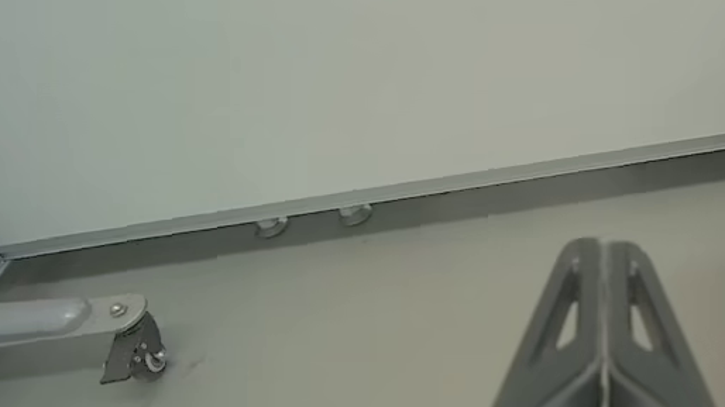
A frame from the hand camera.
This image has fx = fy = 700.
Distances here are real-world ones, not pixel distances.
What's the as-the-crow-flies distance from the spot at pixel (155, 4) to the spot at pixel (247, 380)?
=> 35.4 centimeters
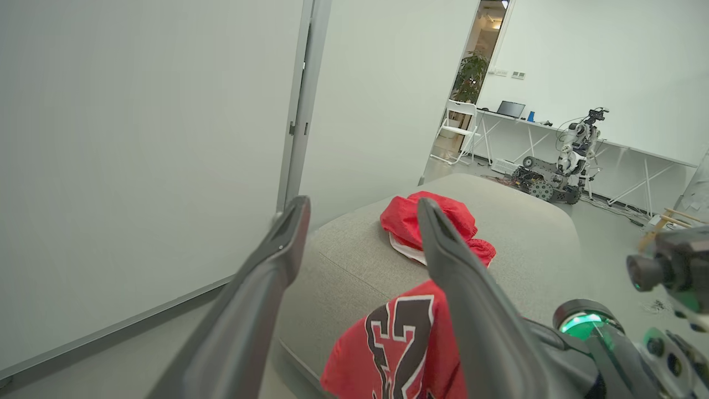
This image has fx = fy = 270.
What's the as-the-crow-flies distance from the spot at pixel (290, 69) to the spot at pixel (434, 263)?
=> 65.1 centimeters
